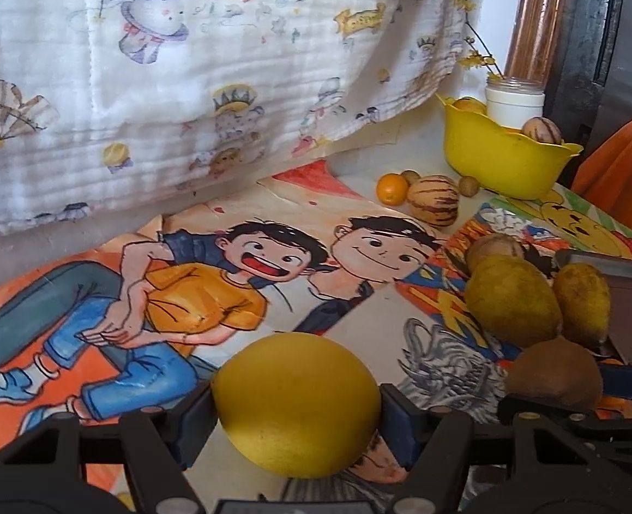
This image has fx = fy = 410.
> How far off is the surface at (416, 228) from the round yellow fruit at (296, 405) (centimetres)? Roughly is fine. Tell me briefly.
They're about 28 cm apart.
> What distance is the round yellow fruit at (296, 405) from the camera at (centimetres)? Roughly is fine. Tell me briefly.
Maybe 12 cm.
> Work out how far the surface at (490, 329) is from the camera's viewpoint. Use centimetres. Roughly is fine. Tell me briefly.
Somewhere near 24 cm.
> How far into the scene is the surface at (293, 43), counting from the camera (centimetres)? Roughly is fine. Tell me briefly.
The camera is 25 cm from the surface at (293, 43).
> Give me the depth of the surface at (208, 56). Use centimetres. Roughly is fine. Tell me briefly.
About 20 cm.
